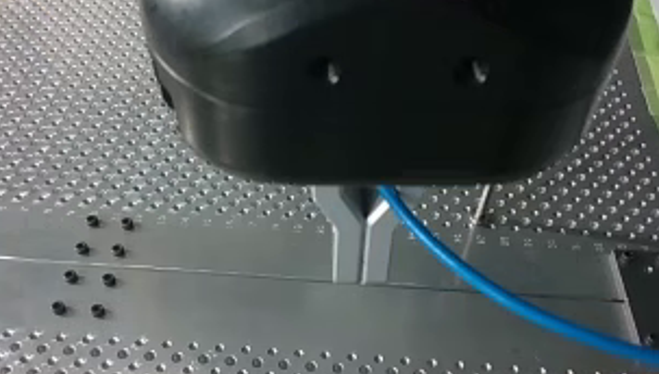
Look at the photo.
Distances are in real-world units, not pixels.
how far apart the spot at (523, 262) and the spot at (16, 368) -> 40.7 cm
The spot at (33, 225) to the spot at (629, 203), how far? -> 53.1 cm
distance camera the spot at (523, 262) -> 55.9 cm
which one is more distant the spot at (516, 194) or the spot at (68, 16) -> The spot at (68, 16)
